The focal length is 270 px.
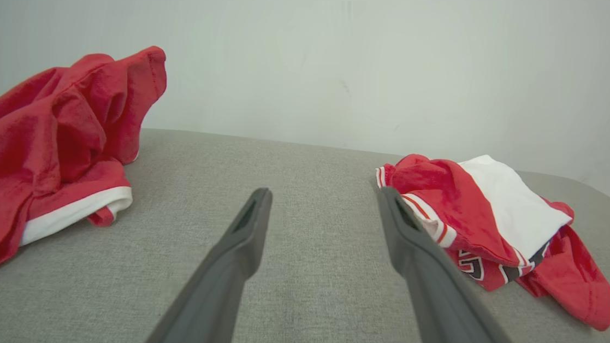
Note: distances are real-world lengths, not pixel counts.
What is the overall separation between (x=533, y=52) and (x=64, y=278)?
0.91 metres

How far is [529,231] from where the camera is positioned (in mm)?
221

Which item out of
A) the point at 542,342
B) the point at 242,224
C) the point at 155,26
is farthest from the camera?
the point at 155,26

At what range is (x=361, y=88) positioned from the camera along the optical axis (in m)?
0.61

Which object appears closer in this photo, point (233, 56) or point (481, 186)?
point (481, 186)

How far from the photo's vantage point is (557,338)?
7.64 inches

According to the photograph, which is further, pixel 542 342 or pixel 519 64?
pixel 519 64

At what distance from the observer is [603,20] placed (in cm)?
56.2

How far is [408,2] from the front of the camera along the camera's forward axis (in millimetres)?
524

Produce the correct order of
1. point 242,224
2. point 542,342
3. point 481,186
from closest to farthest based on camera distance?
point 242,224, point 542,342, point 481,186

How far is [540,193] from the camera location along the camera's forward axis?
0.39 metres

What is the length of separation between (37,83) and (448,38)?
693 millimetres

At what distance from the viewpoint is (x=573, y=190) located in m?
0.43

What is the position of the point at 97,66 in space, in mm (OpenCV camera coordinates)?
(-179, -90, 226)

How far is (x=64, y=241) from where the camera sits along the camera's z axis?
212mm

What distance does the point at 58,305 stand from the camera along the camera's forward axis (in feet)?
0.56

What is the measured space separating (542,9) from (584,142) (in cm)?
48.7

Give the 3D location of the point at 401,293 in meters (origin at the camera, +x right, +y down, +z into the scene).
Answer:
(0.075, 0.095, 0.208)

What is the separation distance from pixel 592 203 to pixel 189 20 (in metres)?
0.79

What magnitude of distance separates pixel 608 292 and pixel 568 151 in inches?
32.04

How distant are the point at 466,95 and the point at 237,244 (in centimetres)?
73.9

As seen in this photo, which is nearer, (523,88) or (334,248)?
(334,248)

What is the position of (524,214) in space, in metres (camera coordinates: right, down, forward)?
(0.201, 0.040, 0.233)
